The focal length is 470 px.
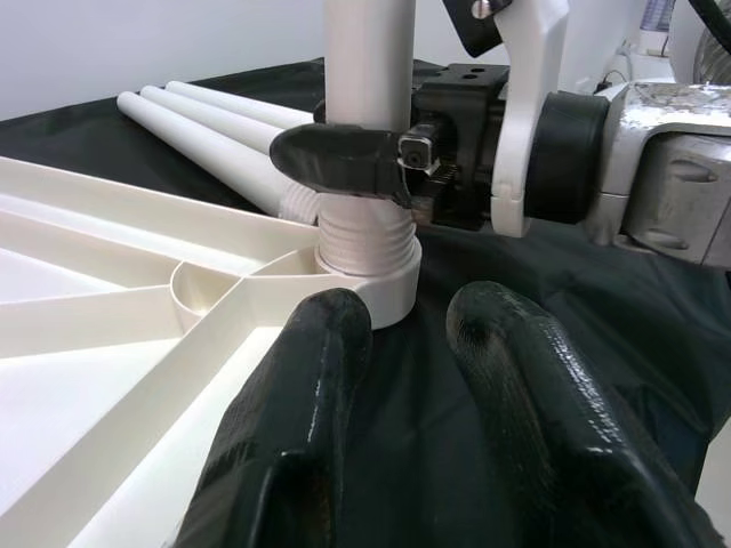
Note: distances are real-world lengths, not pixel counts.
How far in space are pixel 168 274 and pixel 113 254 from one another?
0.04m

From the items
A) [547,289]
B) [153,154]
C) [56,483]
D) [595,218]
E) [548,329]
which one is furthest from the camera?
[153,154]

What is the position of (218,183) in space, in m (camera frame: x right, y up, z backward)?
(-0.116, 0.066, -0.347)

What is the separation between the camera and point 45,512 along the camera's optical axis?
0.401ft

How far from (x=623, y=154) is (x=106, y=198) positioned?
27.0 cm

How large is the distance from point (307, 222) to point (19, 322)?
13.6 centimetres

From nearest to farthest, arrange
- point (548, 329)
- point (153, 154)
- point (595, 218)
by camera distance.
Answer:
point (548, 329), point (595, 218), point (153, 154)

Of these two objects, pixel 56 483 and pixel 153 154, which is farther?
pixel 153 154

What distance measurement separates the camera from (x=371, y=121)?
0.579 ft

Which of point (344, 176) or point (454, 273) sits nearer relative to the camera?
point (344, 176)

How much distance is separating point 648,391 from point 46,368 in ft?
0.83

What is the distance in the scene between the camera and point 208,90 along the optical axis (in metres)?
0.46

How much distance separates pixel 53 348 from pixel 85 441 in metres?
0.09

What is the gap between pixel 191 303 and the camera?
0.21 m

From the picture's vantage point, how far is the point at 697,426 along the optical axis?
187 millimetres

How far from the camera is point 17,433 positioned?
0.17m

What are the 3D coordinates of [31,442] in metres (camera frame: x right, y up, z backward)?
(-0.124, -0.063, -0.166)

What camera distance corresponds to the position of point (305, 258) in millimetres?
230

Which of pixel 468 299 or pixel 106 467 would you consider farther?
pixel 106 467

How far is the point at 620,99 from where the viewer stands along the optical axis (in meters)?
0.15

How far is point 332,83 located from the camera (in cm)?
17.7

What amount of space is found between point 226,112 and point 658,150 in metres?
0.35

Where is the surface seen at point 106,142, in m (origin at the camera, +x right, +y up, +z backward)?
(-0.241, 0.115, -0.414)
